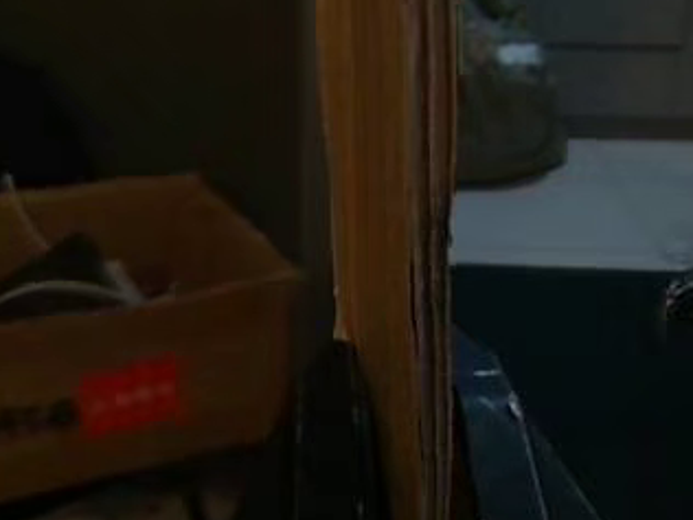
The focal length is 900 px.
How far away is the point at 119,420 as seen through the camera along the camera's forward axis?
30.65 inches

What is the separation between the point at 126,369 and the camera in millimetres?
768

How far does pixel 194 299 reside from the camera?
77.6 centimetres

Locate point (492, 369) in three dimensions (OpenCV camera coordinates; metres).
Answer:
(0.013, 0.010, 0.083)

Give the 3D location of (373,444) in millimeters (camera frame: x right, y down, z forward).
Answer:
(2, 17, 81)

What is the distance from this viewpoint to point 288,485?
7.6 centimetres

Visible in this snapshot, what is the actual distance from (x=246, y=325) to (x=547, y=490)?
0.742 metres

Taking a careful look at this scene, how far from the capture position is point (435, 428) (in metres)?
0.075

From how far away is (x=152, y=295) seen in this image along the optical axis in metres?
1.016

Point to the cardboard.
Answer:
(382, 143)

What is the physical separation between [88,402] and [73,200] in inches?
11.04

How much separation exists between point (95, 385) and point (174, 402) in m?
0.073

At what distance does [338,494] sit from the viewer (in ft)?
0.241

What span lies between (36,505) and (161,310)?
0.207 meters

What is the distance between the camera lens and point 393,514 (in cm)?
7.7
